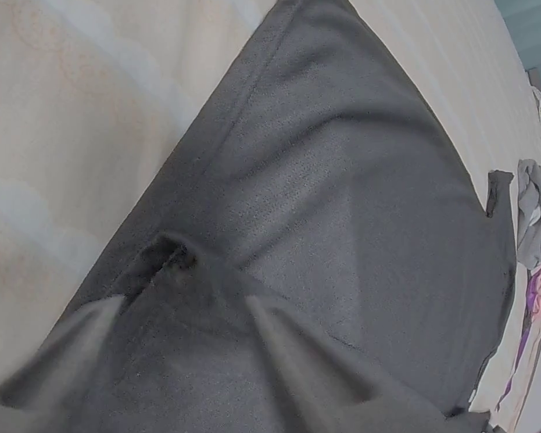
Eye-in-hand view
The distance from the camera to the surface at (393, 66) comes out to 219 mm.
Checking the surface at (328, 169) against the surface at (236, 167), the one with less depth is the surface at (236, 167).
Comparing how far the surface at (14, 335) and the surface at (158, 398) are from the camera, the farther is the surface at (158, 398).
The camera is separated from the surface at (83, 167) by 99 mm.
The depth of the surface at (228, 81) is 137 mm.
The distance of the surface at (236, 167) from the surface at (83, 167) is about 69 mm.
